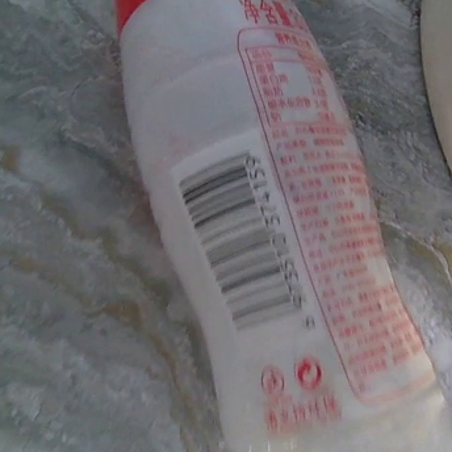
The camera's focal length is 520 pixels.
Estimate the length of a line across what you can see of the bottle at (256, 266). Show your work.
Real size ~ 4.7 cm
Opposite edges: (186, 288), (379, 228)
Apparent size = sqrt((379 - 186)**2 + (288 - 228)**2) = 202 px
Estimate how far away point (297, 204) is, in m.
0.107
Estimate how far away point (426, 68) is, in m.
0.188
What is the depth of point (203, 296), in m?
0.114
